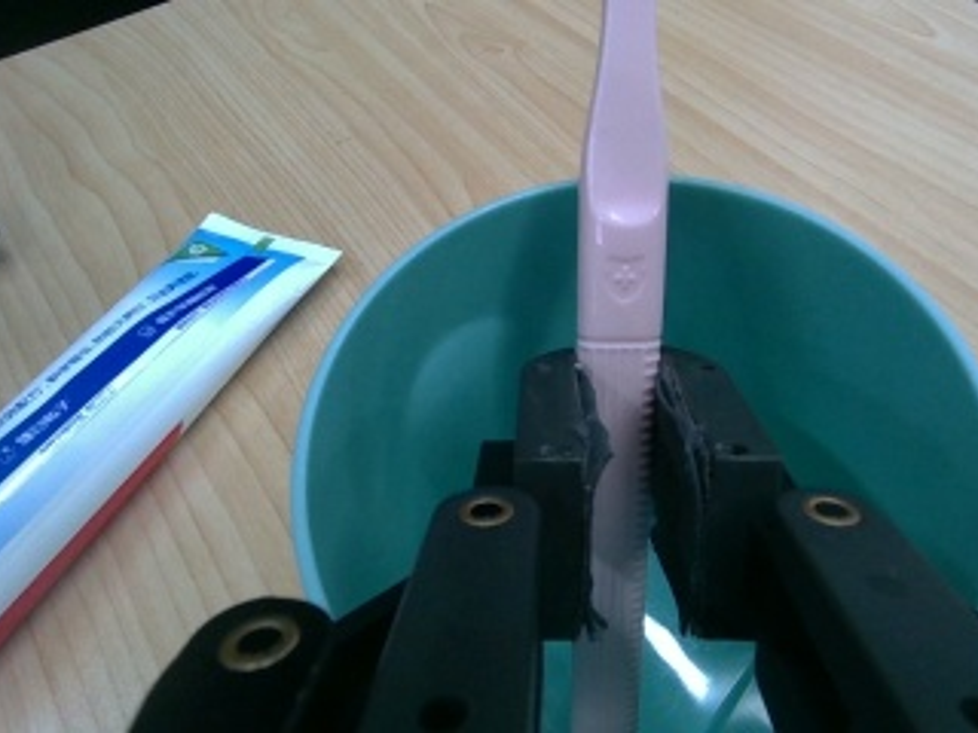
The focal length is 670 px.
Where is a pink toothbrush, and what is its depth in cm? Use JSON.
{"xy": [618, 200], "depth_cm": 8.7}
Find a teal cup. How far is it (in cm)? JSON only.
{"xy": [890, 368], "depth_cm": 9.7}
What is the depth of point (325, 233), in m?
0.249
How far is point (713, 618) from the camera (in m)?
0.079
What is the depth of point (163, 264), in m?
0.222
